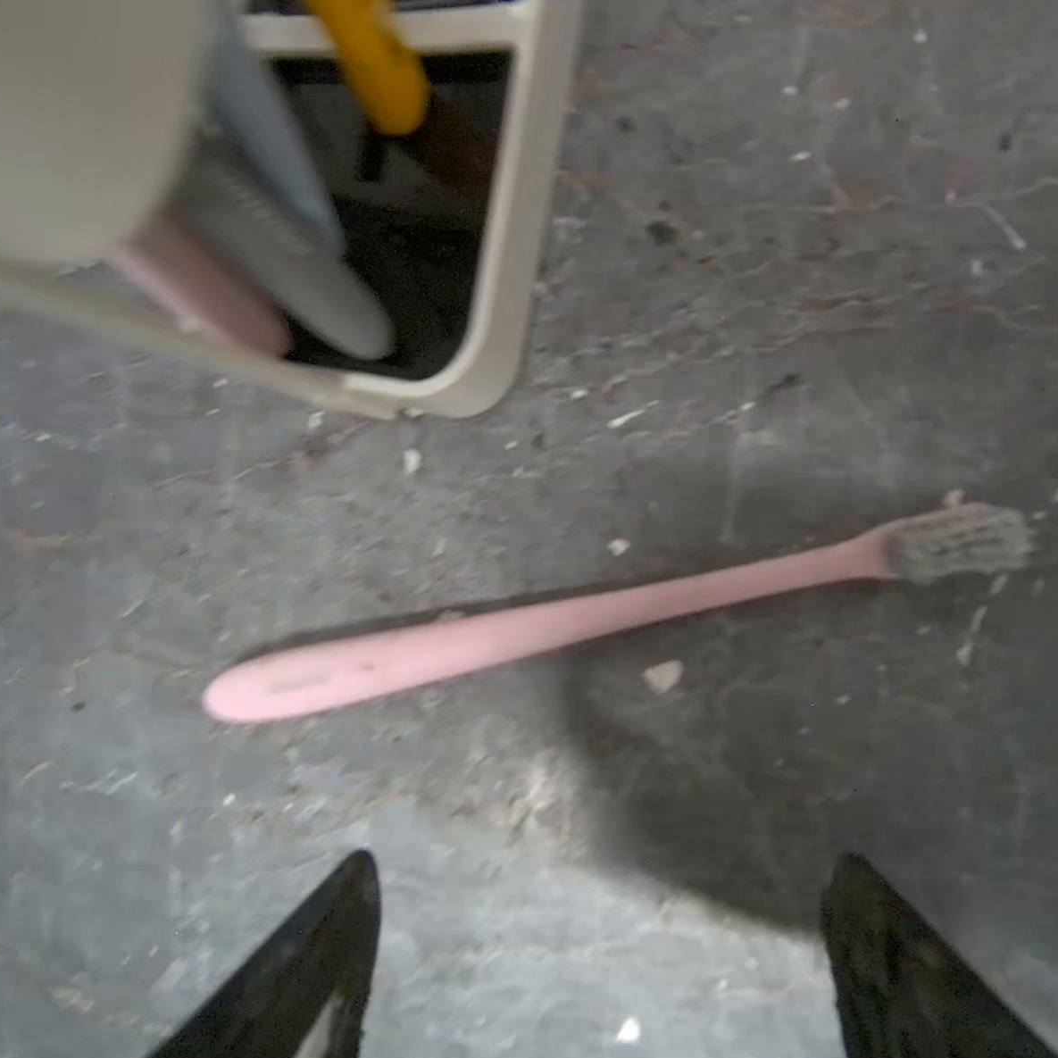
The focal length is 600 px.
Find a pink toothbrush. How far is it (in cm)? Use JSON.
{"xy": [975, 537], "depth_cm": 11.3}
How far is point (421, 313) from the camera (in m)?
0.130
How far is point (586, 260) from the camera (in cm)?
13.4
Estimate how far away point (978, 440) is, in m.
0.113
